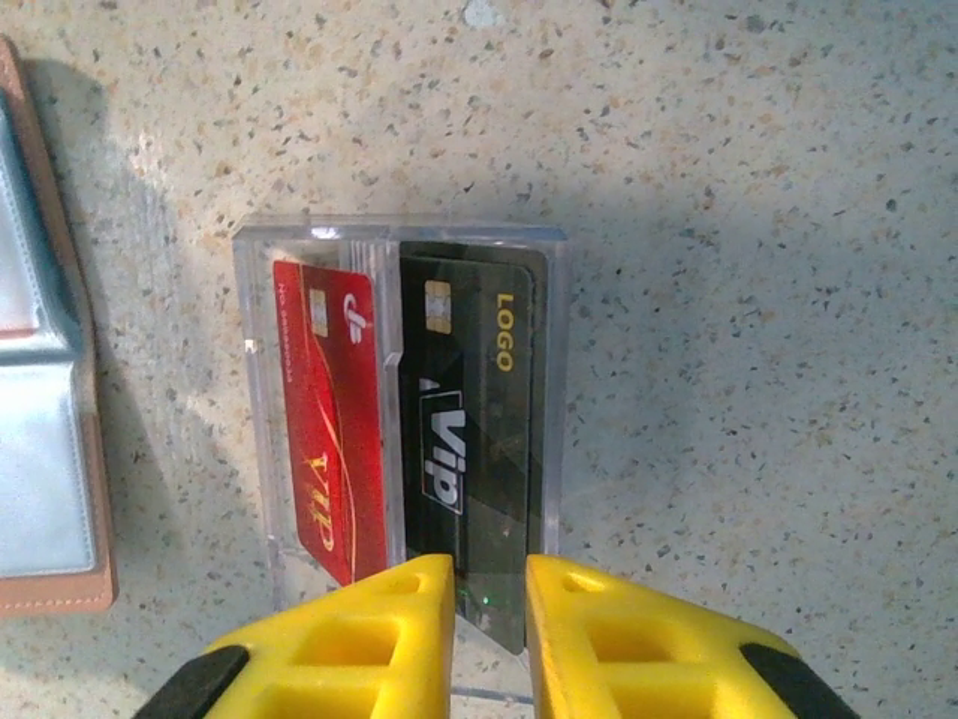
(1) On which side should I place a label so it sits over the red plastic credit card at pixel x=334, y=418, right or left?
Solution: left
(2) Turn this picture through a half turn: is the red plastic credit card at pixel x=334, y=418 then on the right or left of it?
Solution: right
